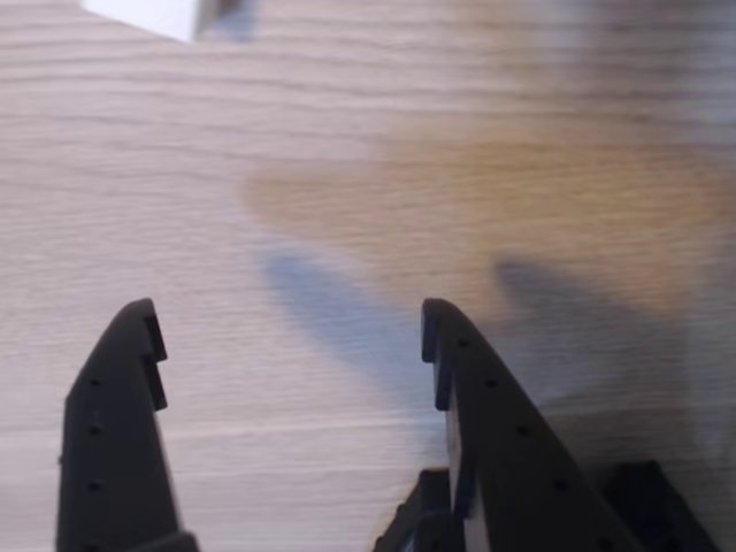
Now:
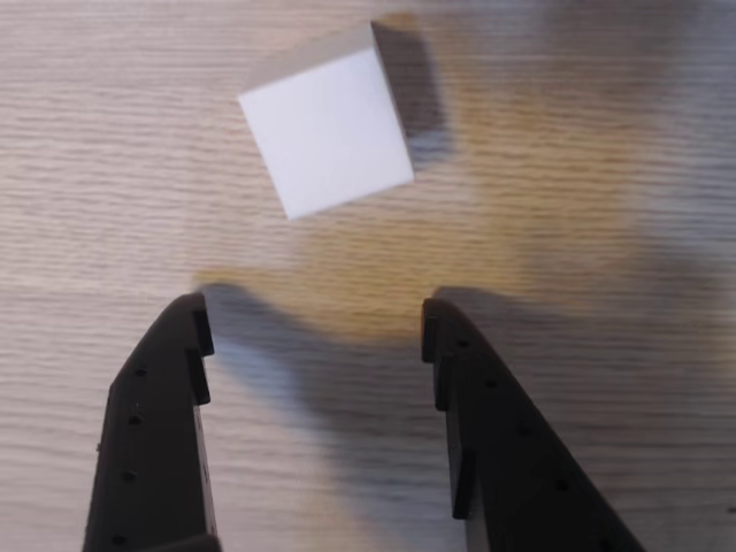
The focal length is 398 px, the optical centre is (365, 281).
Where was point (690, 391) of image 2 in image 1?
out of view
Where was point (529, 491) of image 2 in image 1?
on the gripper
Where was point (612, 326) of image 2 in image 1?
out of view
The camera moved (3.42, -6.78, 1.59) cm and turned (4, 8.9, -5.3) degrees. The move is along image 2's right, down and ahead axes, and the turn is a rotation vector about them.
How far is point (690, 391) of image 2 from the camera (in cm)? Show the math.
Match in image 1: out of view, so can't triangulate
Depth ≈ 13.4 cm
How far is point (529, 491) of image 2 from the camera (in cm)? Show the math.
Match in image 1: it moves with the camera, so can't triangulate
Depth ≈ 6.8 cm
